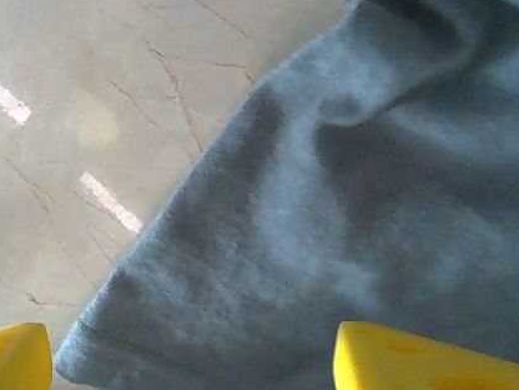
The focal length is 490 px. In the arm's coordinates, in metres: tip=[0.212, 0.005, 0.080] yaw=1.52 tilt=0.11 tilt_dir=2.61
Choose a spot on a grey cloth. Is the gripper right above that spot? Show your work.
Grey cloth: pixel (399, 180)
Going straight down, the gripper lands at: (180, 204)
Gap right in the image ≈ 0.067 m
Gap up in the image ≈ 0.008 m
Image right, in the arm's axes = (cos(yaw), sin(yaw)) = (cos(1.52), sin(1.52)) = (0.051, 0.999)
Image up, in the arm's axes = (-sin(yaw), cos(yaw)) = (-0.999, 0.051)
Move = gap right × image right + gap up × image up = 0.067 × (0.051, 0.999) + 0.008 × (-0.999, 0.051) = (-0.005, 0.067) m
Goal = tip + move = (0.212, 0.005) + (-0.005, 0.067) = (0.207, 0.072) m
Distance to move = √((-0.005)² + 0.067²) = 0.067 m
Lined up (within 0.02 m)? 0.067 ≥ 0.02, so no
